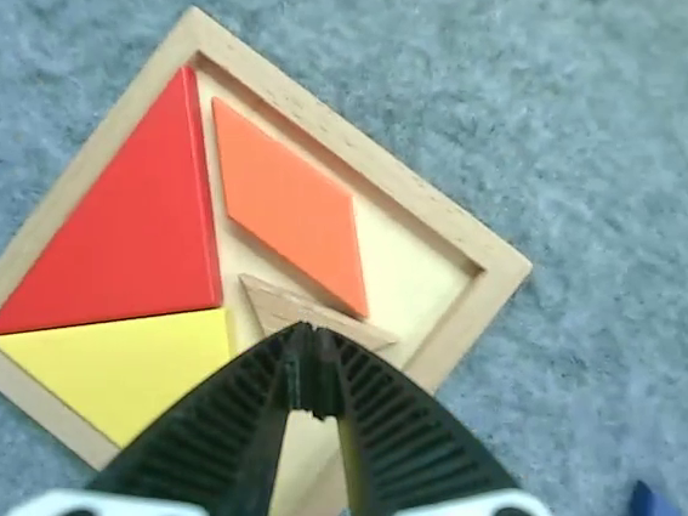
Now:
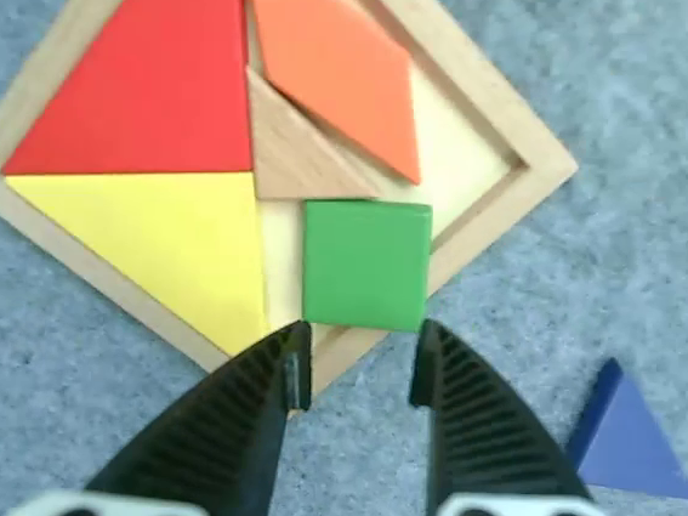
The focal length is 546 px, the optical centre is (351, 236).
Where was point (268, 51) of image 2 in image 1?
[230, 193]
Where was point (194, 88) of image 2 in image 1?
[166, 232]
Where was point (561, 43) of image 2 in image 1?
[489, 161]
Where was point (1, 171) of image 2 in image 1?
out of view
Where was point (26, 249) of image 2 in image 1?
[3, 413]
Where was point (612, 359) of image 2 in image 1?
[639, 483]
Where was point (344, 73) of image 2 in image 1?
[297, 203]
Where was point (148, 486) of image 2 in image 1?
on the gripper
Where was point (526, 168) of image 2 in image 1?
[482, 272]
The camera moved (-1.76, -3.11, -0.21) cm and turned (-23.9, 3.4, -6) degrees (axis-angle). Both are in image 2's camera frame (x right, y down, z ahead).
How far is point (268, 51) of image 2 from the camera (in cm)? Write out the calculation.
In image 1: (230, 193)
Lens distortion: small
Without the rotation = (230, 193) rotated by (23.9, -3.4, 6) degrees = (195, -79)
Disparity in y = -79 - 51 = -130 px
Pixels from centre = -79 - 236 = -315 px
Depth = (focal length * move down - pixels from centre * move ahead) / disparity = (546 * (-3.11) - (-315) * (-0.21)) / (-130) = (-1698.06 - 66.15) / (-130) = -1764.21 / (-130) = 13.6 cm
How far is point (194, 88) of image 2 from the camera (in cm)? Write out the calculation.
In image 1: (166, 232)
Lens distortion: small
Without the rotation = (166, 232) rotated by (23.9, -3.4, 6) degrees = (121, -39)
Disparity in y = -39 - 88 = -127 px
Pixels from centre = -39 - 236 = -275 px
Depth = (focal length * move down - pixels from centre * move ahead) / disparity = (546 * (-3.11) - (-275) * (-0.21)) / (-127) = (-1698.06 - 57.75) / (-127) = -1755.81 / (-127) = 13.8 cm
